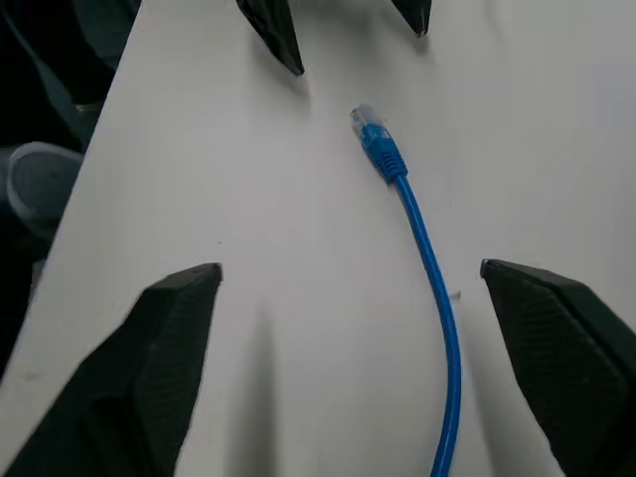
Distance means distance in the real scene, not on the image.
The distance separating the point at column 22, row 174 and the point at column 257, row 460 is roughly 290 mm.
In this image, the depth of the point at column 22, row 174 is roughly 294 mm.
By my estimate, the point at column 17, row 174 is 291 mm from the camera.
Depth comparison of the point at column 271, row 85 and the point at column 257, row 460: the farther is the point at column 271, row 85.
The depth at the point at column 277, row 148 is 189 mm.
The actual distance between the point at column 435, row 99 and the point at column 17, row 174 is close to 301 mm.
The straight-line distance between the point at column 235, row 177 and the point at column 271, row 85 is 60 mm.
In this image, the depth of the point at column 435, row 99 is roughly 202 mm.
